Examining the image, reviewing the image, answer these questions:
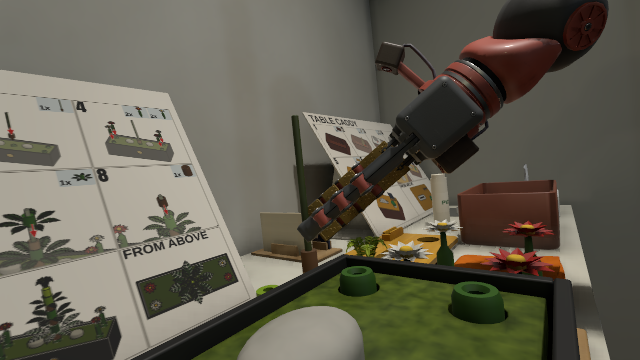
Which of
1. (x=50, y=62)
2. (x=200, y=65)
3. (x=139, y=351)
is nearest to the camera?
(x=139, y=351)

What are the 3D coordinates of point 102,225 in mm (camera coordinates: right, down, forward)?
(-194, 41, 265)

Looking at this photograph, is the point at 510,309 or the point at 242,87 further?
the point at 242,87

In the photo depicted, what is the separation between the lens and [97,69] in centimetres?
38.9

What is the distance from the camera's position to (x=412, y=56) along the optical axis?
3.042 feet

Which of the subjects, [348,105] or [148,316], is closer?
[148,316]

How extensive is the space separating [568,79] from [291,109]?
65.7 cm

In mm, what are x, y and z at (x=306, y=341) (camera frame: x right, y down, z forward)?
(-3, 34, 62)

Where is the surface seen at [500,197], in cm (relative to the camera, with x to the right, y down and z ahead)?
(26.1, 2.5, 43.2)

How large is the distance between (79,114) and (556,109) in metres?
0.927

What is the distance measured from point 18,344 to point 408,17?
106.3 centimetres

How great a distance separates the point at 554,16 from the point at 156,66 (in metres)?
0.482

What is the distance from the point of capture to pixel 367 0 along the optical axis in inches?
39.11

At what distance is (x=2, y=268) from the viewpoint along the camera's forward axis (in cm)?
21.0

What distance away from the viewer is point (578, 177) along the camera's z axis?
708 mm

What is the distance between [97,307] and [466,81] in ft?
1.161

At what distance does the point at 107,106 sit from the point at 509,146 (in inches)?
34.20

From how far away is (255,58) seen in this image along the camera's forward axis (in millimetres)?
600

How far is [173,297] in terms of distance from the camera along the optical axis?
0.883ft

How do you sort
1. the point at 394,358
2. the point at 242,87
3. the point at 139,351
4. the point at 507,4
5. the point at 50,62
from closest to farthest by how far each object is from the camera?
the point at 394,358 < the point at 139,351 < the point at 507,4 < the point at 50,62 < the point at 242,87

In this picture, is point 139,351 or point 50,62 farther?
point 50,62

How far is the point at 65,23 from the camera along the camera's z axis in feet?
1.202

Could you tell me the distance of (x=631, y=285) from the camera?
0.668 metres
